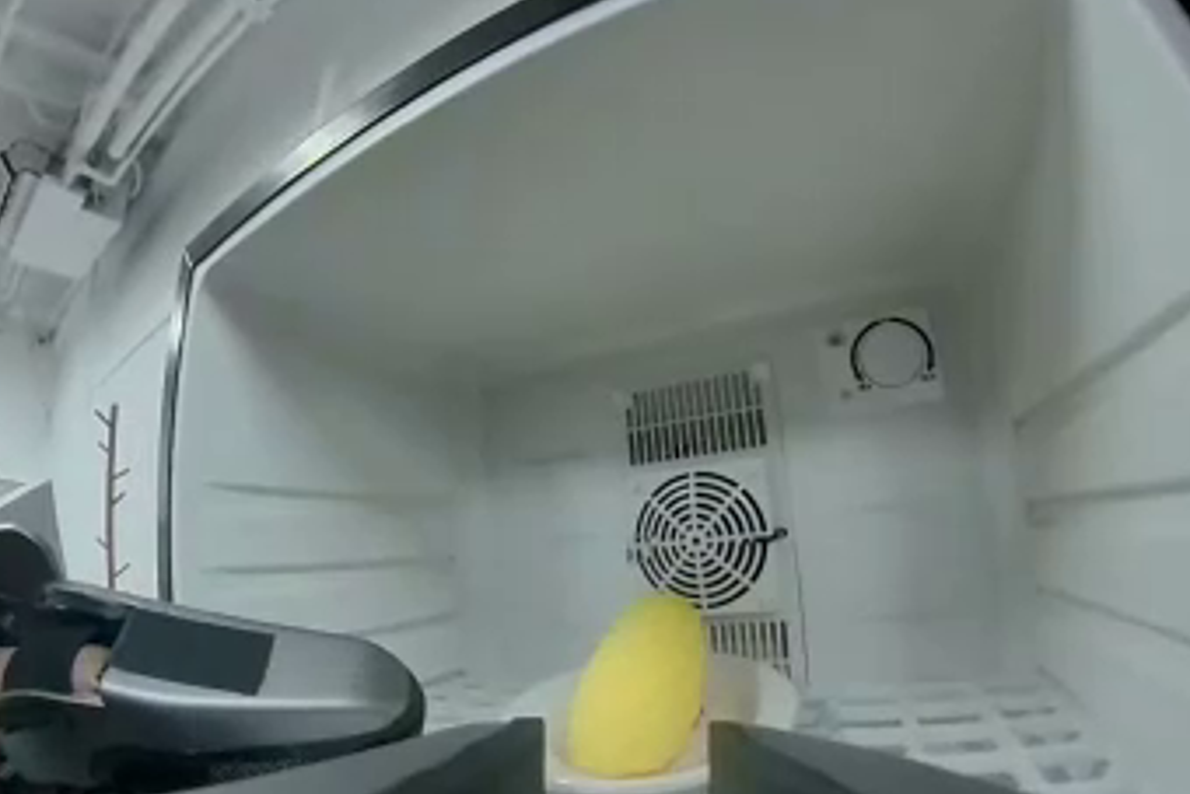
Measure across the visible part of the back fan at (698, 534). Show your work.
True size ≈ 8.0 cm
Edge pixels: (640, 505), (765, 568)
Size in the image = √((765 - 640)² + (568 - 505)²) = 140 px
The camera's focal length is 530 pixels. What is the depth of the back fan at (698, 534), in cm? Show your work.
Depth = focal length · true size / size in the image = 530 · 8.0 / 140 = 30.3 cm
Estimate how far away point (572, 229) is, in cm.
20.4
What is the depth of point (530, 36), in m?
0.121
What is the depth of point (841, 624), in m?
0.258
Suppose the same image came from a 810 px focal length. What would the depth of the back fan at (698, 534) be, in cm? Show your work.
Depth = focal length · true size / size in the image = 810 · 8.0 / 140 = 46.3 cm
